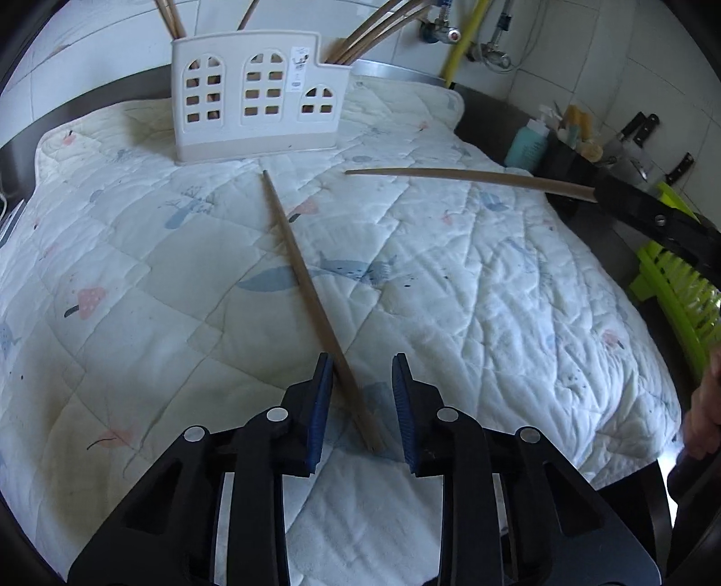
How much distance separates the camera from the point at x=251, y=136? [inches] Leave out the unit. 9.5
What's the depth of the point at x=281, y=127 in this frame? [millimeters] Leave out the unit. 249
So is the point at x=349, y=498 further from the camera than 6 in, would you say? No
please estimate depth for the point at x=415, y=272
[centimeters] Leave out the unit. 18.3
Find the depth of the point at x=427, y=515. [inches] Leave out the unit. 3.5
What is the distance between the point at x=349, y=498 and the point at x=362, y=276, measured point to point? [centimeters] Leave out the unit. 12.5
